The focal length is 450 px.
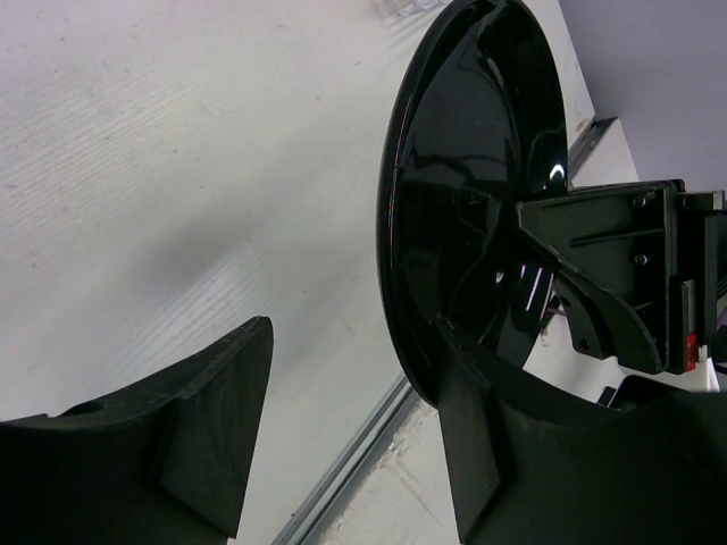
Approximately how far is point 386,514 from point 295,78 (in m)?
0.426

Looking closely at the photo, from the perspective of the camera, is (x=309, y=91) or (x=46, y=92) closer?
(x=46, y=92)

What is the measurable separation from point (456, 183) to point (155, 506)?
14.7cm

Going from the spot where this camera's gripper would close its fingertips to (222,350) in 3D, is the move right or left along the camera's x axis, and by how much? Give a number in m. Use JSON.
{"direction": "left", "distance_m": 0.031}

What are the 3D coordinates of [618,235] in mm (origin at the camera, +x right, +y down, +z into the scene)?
(125, -21, 218)

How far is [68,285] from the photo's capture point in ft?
0.933

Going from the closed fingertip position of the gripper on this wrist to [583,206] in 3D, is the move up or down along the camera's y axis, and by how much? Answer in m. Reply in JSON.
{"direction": "up", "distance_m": 0.051}

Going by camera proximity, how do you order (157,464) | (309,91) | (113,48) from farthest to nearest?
(309,91) > (113,48) > (157,464)

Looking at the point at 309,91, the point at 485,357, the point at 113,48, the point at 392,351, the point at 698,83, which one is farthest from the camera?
the point at 698,83

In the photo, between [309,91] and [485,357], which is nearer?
[485,357]

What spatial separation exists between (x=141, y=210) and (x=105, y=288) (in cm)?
5.9

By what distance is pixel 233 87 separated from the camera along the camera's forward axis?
1.139ft

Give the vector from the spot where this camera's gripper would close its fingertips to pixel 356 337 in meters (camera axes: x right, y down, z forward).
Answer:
(-0.004, 0.041, 0.278)

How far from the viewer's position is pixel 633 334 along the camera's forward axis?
0.226 meters

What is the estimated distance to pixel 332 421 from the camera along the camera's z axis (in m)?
0.413

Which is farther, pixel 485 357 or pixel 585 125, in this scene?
pixel 585 125

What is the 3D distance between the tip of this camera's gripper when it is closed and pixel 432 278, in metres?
0.042

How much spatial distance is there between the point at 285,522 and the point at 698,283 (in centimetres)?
35.9

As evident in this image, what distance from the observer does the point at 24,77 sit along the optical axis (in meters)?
0.268

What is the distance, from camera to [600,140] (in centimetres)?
70.2

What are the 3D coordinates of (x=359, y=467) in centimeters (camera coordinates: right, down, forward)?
(-0.7, 18.5, 43.4)

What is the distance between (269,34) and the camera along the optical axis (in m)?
0.365

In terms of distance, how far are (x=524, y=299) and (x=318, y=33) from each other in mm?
307

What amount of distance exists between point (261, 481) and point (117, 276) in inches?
8.01

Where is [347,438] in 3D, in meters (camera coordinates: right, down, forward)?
(-0.019, 0.154, 0.424)

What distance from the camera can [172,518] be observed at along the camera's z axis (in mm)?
76

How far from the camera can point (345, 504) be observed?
417 mm
